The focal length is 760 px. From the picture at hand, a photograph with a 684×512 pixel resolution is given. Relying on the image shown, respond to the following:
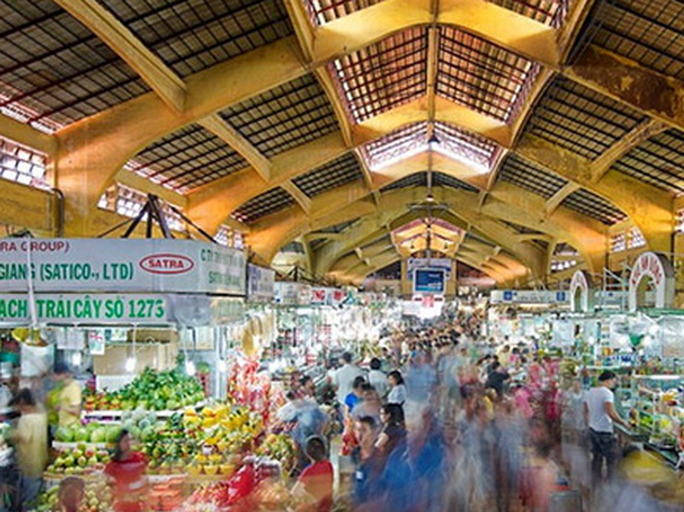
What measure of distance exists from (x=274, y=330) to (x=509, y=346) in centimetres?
1023

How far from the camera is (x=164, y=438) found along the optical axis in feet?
25.3

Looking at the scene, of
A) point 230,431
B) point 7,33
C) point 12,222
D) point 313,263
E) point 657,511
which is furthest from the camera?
point 313,263

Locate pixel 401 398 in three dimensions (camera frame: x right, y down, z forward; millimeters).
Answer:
(732, 1752, 9214)

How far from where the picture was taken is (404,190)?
2734 cm

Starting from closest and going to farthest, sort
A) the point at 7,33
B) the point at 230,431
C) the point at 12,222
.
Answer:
1. the point at 230,431
2. the point at 7,33
3. the point at 12,222

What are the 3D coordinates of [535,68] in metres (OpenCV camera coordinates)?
(3.68, -3.53, 14.34)

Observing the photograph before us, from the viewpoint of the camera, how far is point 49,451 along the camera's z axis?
24.9 feet

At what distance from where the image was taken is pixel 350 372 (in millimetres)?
10615

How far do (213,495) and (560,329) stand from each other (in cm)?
1029

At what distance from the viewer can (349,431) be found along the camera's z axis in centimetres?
855

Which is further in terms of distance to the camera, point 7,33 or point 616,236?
point 616,236

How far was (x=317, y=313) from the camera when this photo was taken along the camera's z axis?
1683cm

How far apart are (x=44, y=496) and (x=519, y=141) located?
14.1m

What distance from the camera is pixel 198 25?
37.8 feet

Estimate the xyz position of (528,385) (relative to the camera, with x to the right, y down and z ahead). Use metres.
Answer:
(3.20, 2.22, 12.66)

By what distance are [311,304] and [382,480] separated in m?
9.41

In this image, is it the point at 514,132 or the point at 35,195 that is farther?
the point at 514,132

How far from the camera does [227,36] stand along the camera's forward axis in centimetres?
1231

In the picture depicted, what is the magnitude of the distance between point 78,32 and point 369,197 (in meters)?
16.5

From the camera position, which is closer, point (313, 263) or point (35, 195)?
point (35, 195)

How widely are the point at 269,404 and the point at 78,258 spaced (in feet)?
20.8

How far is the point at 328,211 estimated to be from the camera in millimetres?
24663
